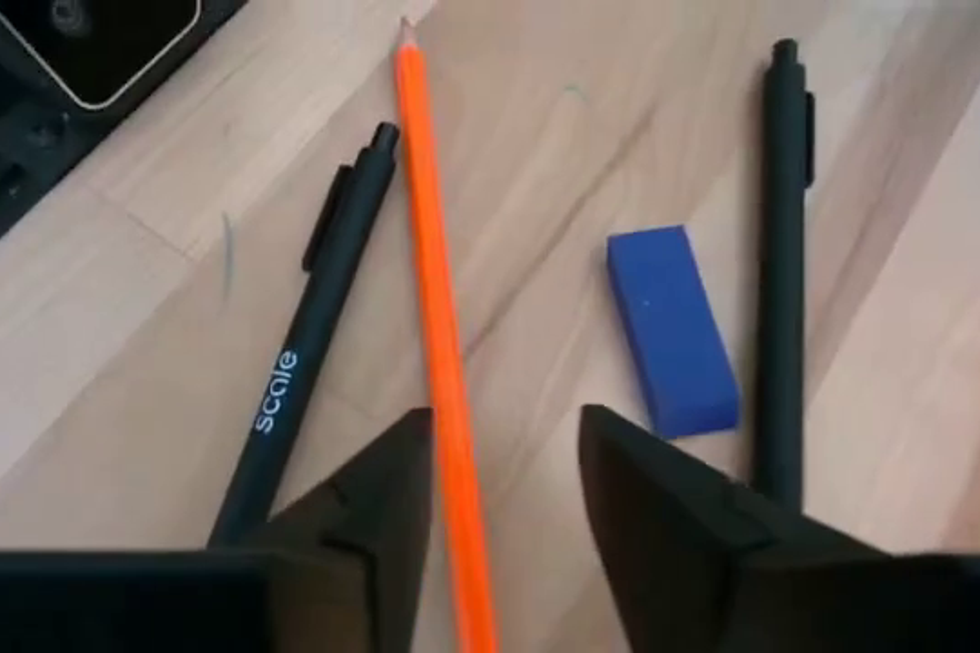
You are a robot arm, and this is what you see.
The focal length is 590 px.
<question>If the next step is grabbing the small blue block eraser at (674,331), which way, left or right in the camera image, should the gripper head?</question>
<answer>Right.</answer>
<question>If the small blue block eraser at (674,331) tows the long orange pencil at (443,345) behind it, which way is the pair heading in the image, left or right?</question>
<answer>Right.</answer>
